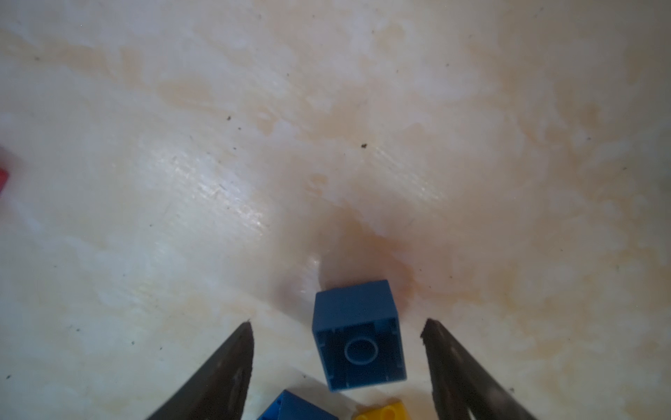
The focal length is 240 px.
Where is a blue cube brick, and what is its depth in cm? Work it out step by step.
Pixel: (355, 318)
Opposite edges: (315, 342), (399, 329)
Span in the image = √((399 - 315)² + (342 - 329)²) = 85 px
True span ≈ 3.2 cm
Distance from the camera = focal length · true span / span in the image = 240 · 3.2 / 85 = 9.0 cm
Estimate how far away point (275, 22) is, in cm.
7.6
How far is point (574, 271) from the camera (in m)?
0.11
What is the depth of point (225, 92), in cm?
8.2
